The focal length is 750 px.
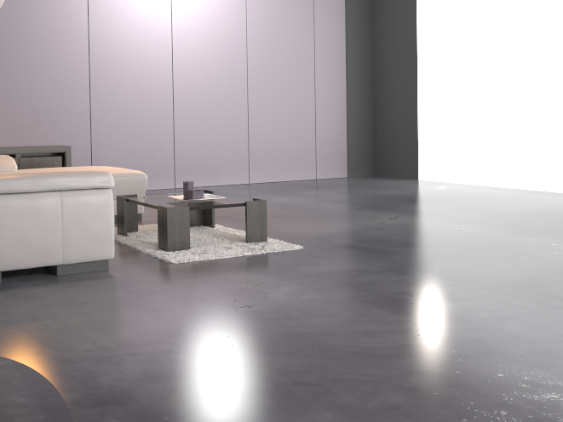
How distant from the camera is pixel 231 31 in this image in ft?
29.5

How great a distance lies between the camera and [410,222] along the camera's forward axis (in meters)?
5.83

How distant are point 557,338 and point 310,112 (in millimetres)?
7100

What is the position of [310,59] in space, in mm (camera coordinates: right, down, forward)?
(375, -1946, 9626)

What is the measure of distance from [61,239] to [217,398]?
6.43 ft

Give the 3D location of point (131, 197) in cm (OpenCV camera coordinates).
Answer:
(-105, -9, 522)

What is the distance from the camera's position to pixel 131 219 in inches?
211

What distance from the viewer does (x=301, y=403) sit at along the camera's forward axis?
2.21 meters

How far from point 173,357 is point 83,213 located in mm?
1576

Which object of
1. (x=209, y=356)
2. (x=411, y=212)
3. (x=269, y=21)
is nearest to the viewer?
(x=209, y=356)

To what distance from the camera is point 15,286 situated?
12.2 ft

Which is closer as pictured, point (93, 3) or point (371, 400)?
point (371, 400)

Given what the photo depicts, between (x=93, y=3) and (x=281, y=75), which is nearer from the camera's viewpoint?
(x=93, y=3)

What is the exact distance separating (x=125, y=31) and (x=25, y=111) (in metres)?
1.45

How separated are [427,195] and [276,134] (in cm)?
243

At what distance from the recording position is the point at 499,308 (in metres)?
3.26

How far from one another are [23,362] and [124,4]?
6413mm

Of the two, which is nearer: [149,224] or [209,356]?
[209,356]

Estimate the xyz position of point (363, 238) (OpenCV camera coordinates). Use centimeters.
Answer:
(54, 18, 509)

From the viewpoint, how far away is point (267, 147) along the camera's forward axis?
9.41 metres

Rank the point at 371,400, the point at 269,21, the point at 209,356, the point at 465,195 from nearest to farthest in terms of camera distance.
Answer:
the point at 371,400 < the point at 209,356 < the point at 465,195 < the point at 269,21

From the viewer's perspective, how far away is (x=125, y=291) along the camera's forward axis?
3596mm

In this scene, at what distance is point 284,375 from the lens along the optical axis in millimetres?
2438
